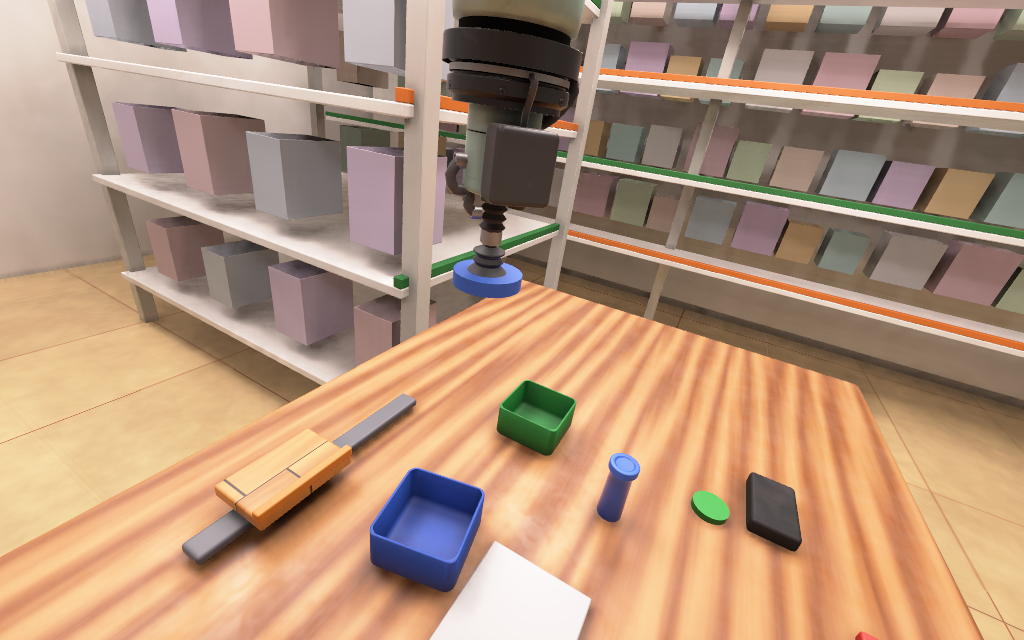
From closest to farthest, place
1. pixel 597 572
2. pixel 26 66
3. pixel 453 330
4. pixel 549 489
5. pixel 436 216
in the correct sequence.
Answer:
pixel 597 572, pixel 549 489, pixel 453 330, pixel 436 216, pixel 26 66

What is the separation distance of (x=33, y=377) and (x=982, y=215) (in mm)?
4432

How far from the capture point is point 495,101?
0.625 ft

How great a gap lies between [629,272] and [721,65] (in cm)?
149.6

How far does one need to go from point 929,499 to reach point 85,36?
15.765 feet

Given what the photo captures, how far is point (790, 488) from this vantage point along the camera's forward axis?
541mm

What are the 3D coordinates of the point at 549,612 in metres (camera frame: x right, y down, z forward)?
(0.035, 0.270, 0.374)

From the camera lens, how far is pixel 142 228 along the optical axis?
2.78 m

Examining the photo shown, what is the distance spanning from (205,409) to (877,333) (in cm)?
378.0

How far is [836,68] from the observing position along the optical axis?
2127 millimetres

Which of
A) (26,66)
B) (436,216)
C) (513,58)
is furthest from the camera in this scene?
(26,66)

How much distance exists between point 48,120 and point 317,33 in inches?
90.85

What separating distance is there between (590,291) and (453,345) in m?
2.75

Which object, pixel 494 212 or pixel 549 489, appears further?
pixel 549 489

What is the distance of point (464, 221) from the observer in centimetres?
191.4

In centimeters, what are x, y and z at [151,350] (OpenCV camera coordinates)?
(-168.3, 14.2, 189.4)

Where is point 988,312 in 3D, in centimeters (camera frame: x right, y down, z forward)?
(280.4, -4.4, 238.7)

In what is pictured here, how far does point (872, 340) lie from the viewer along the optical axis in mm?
2694

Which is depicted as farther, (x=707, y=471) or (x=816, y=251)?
(x=816, y=251)

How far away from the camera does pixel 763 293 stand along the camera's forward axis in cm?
290.7

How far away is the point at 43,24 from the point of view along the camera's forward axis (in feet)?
7.02

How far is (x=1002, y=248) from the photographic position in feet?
7.47
